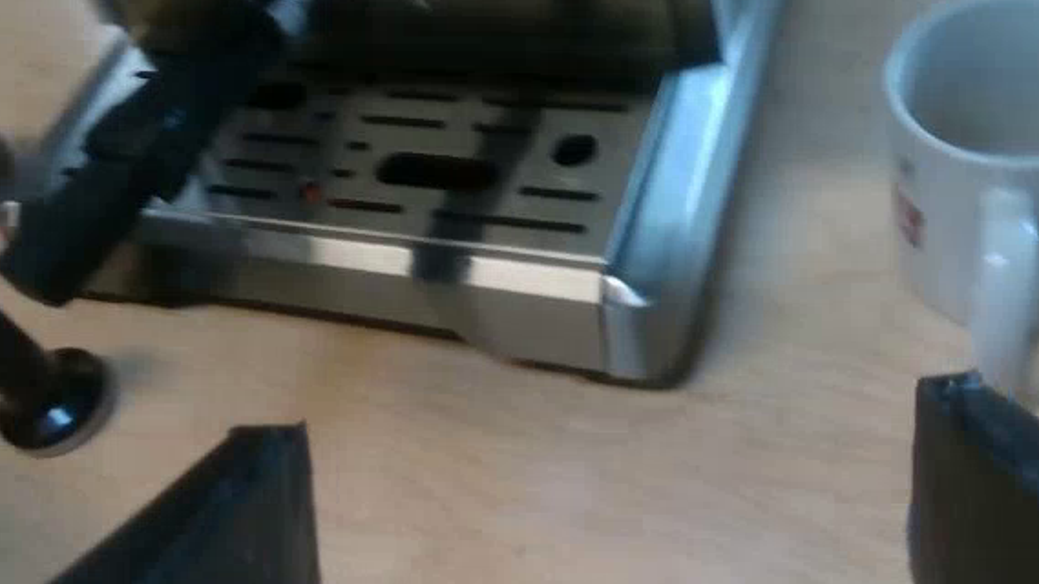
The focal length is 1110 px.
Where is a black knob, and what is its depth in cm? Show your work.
Position in the image: (41, 393)
Endpoints: (6, 439), (50, 351)
Size in the image = sqrt((50 - 6)^2 + (439 - 351)^2) = 98 px
True size: about 4.3 cm
Depth = focal length * true size / size in the image = 1110 * 4.3 / 98 = 48.7 cm
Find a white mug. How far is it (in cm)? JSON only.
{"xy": [1018, 139], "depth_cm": 43.2}
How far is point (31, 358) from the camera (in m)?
0.466
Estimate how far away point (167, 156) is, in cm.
34.7
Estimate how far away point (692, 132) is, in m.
0.447
